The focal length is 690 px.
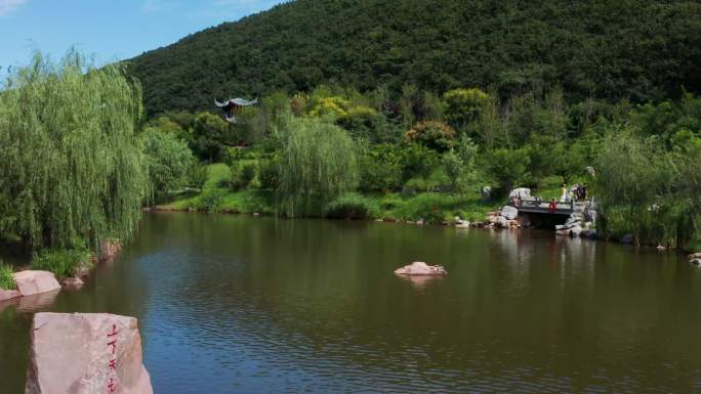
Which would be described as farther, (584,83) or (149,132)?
(584,83)

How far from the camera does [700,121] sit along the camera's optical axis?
1660 inches

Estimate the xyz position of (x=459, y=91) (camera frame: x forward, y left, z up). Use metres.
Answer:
(58.78, -9.34, 9.03)

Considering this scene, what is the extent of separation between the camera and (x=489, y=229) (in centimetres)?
3578

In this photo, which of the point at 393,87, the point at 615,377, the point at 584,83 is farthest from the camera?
the point at 393,87

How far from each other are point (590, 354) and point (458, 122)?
150 ft

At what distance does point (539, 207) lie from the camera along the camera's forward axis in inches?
1401

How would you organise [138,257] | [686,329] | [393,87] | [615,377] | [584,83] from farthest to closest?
1. [393,87]
2. [584,83]
3. [138,257]
4. [686,329]
5. [615,377]

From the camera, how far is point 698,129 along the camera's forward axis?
41.8m

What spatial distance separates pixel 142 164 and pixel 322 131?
19317mm

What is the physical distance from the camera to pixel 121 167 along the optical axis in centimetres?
2064

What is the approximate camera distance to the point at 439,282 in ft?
65.7

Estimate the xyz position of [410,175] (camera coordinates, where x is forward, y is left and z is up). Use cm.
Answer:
(4394, -383, 138)

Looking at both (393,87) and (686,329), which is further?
(393,87)

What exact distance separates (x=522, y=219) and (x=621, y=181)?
335 inches

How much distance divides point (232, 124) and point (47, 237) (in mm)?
48642

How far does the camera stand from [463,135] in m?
44.7

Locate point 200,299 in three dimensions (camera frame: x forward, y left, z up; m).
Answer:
(17.42, 3.81, -2.60)

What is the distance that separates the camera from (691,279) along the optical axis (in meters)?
21.1

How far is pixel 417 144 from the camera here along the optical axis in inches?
1822

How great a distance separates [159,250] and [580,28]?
53691mm

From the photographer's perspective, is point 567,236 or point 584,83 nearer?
point 567,236

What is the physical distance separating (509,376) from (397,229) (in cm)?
2319
